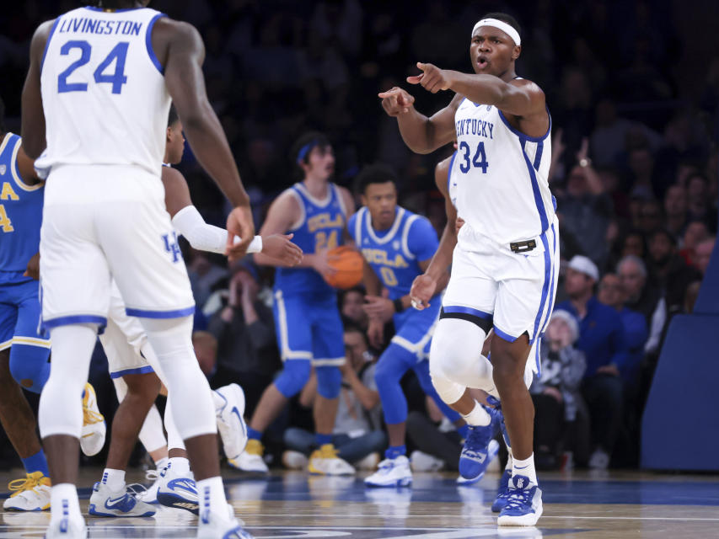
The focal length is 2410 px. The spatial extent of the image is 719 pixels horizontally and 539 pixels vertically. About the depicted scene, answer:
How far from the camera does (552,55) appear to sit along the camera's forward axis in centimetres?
2728

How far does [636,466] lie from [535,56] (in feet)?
26.0

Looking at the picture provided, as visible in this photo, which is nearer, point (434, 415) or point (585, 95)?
point (434, 415)

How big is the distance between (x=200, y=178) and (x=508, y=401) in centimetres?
1453

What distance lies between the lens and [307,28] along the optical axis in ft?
96.3

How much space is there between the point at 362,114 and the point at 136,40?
19004mm

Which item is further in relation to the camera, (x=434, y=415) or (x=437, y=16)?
(x=437, y=16)

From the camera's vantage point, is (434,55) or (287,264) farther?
(434,55)

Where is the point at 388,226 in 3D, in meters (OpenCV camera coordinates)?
(0.22, -0.33, 18.39)

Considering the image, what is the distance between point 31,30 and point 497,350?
18.9 metres

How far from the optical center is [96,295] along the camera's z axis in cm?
831

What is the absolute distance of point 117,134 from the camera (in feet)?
27.6

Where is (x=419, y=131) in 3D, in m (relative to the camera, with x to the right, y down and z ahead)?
(0.30, -0.69, 12.12)

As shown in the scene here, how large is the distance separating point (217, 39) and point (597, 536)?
63.8ft

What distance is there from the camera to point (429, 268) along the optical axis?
44.0 ft

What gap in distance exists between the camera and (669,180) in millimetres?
23894

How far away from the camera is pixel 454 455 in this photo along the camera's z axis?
1908 centimetres

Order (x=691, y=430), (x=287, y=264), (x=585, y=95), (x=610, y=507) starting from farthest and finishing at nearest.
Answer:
(x=585, y=95) > (x=691, y=430) > (x=610, y=507) > (x=287, y=264)

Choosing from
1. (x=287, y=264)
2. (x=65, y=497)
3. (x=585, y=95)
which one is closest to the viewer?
(x=65, y=497)

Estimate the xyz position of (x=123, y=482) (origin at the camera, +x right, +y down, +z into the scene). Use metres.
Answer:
(-1.15, 1.04, 11.69)

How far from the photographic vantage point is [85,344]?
8.37 meters

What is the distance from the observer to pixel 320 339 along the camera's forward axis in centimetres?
1933

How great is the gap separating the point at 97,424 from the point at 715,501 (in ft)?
11.2
